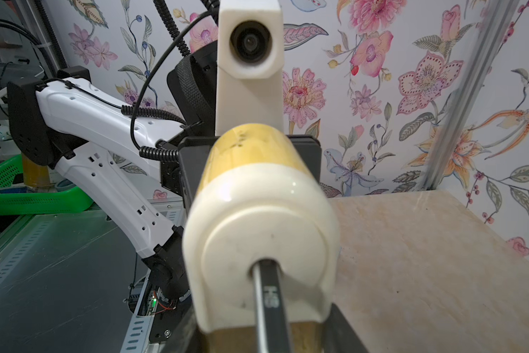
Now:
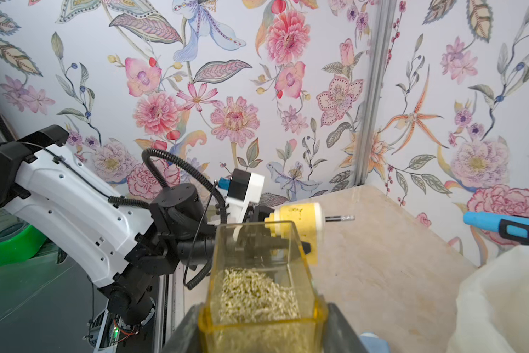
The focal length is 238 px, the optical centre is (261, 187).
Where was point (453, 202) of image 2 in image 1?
out of view
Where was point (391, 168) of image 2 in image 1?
[480, 175]
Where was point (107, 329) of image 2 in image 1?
[146, 297]
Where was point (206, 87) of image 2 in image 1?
hidden
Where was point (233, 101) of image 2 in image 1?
[299, 73]
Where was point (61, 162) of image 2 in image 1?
moved
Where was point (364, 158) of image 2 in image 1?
[442, 159]
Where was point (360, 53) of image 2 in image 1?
[468, 26]
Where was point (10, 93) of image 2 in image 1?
[77, 44]
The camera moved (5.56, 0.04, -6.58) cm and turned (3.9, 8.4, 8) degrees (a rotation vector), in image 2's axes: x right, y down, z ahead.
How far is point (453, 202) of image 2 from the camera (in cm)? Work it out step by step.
Match in image 1: out of view, so can't triangulate
Estimated depth ≈ 61.2 cm
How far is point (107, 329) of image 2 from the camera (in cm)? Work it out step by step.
Match in image 1: (146, 297)
Lens distortion: small, but non-square pixels can throw off triangulation
Estimated depth ≈ 52.4 cm
